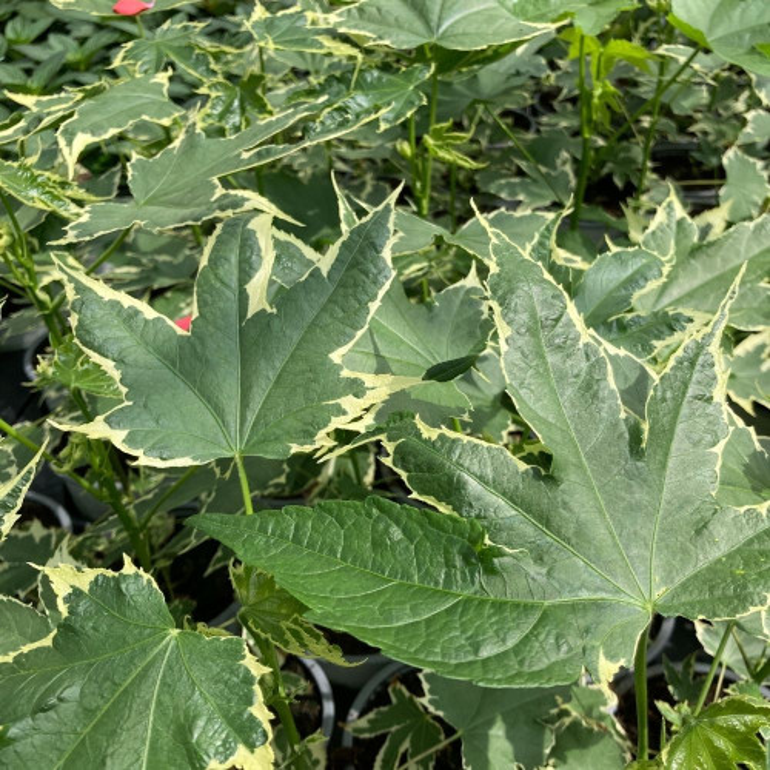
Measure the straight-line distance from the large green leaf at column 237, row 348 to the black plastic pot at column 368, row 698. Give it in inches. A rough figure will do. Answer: 11 inches
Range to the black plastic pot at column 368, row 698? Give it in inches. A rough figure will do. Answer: 26 inches
